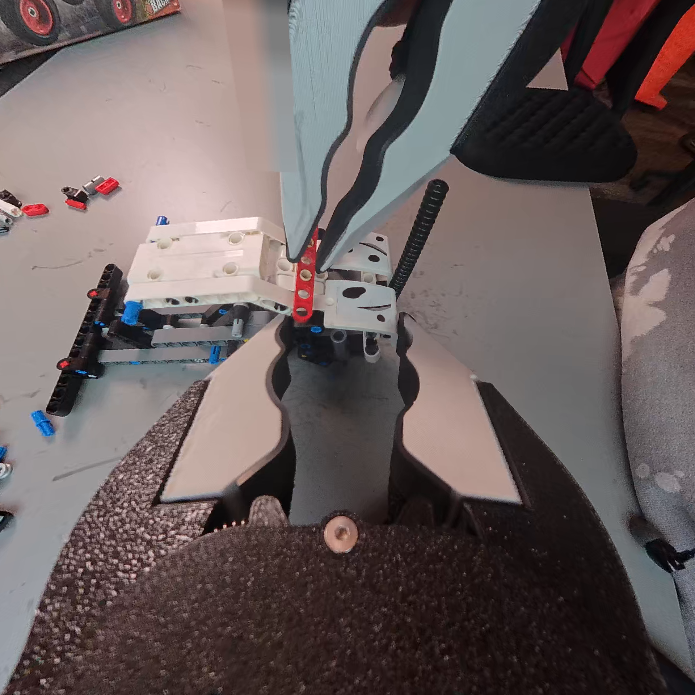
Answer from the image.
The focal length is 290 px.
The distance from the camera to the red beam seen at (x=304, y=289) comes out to 4.8 inches.
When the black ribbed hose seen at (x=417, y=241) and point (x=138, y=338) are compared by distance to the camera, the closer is the black ribbed hose seen at (x=417, y=241).
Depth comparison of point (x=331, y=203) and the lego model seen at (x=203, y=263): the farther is point (x=331, y=203).
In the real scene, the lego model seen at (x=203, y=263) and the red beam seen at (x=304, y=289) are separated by 1.7 inches, point to point.
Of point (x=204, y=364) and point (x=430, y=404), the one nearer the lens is point (x=430, y=404).
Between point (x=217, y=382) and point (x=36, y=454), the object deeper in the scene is point (x=36, y=454).
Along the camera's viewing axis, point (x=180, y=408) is 3.3 inches out.
